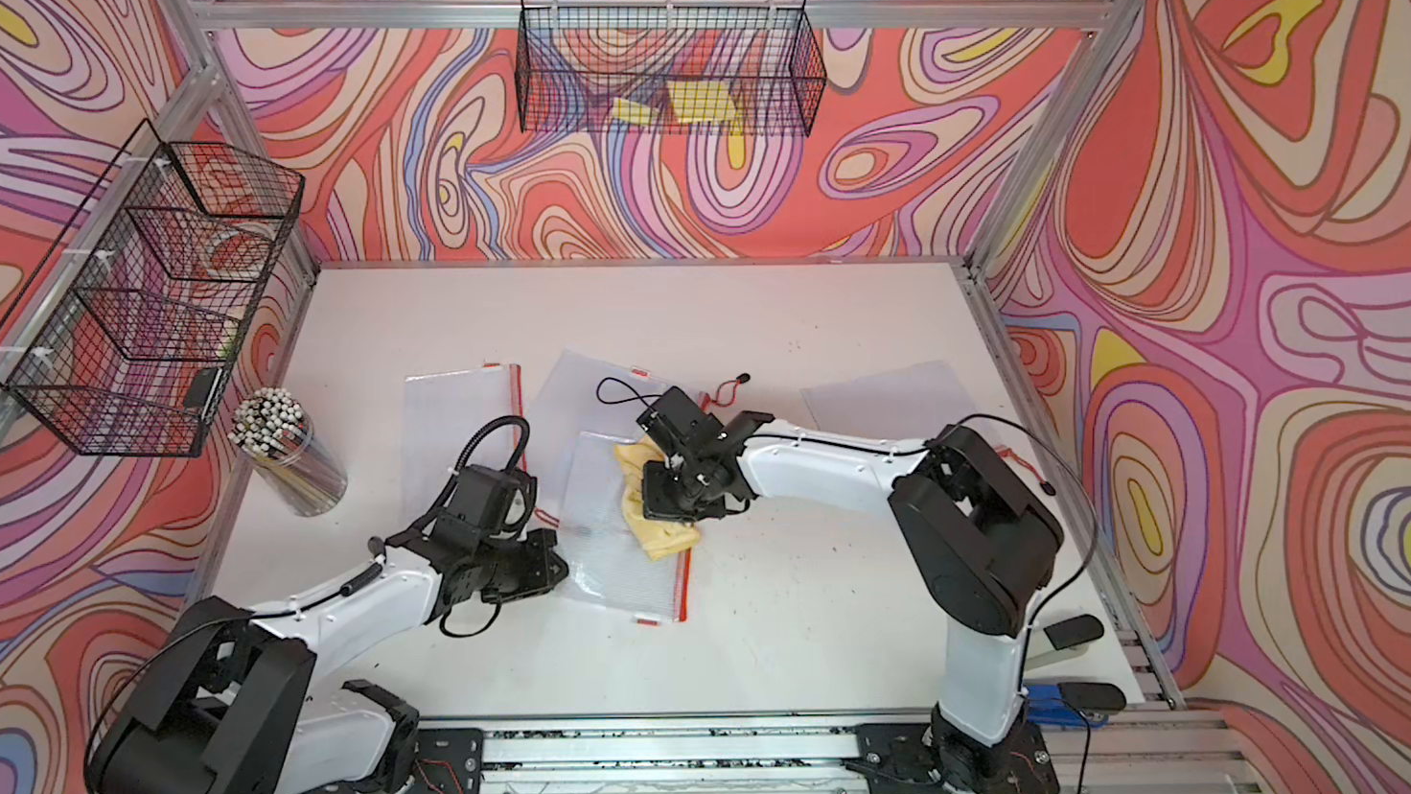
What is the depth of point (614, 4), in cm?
89.4
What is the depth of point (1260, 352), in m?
0.72
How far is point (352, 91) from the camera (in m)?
1.02
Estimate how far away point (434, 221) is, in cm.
119.7
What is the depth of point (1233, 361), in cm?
75.6
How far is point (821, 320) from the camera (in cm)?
114.4
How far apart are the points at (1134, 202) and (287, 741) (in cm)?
106.5
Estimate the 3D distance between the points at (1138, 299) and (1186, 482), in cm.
22.7
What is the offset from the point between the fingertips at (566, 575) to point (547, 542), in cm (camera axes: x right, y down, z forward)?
-1.7, -6.5, -7.9
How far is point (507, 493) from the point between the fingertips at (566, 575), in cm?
19.7
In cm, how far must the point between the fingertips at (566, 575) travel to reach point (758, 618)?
24.0
